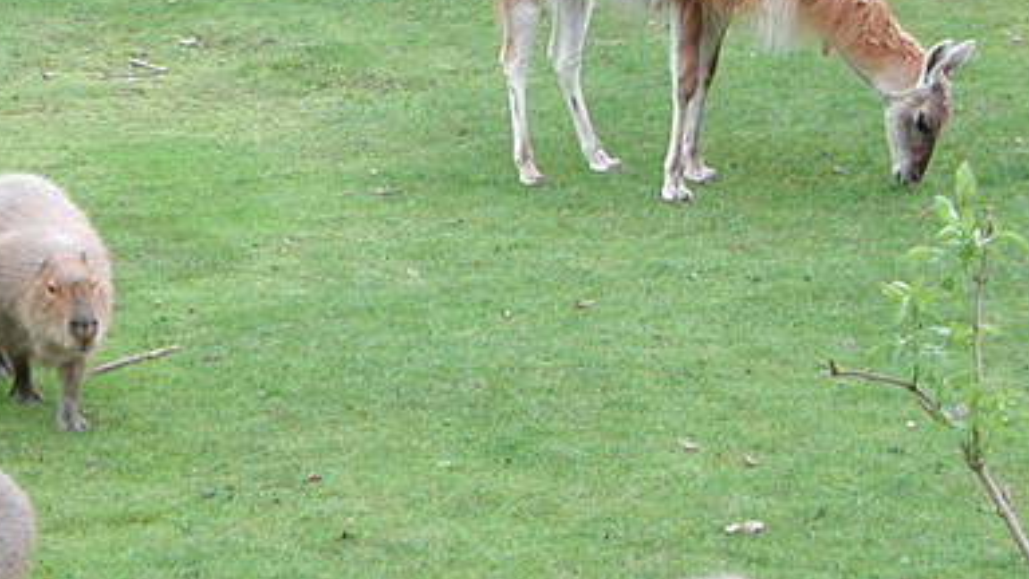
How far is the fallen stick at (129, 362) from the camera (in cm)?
770.3
